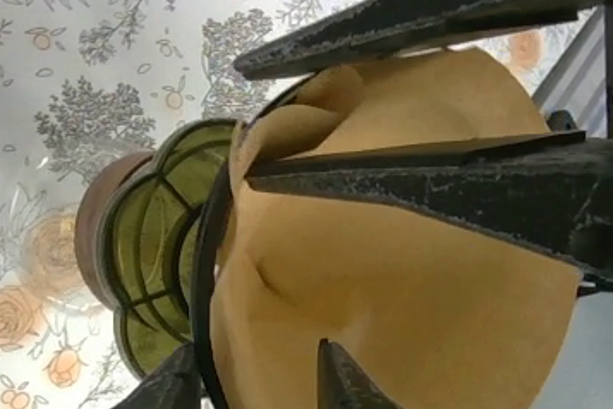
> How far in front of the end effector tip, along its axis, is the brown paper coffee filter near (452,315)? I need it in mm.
18 millimetres.
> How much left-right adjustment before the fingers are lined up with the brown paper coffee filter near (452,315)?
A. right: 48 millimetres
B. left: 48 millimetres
A.
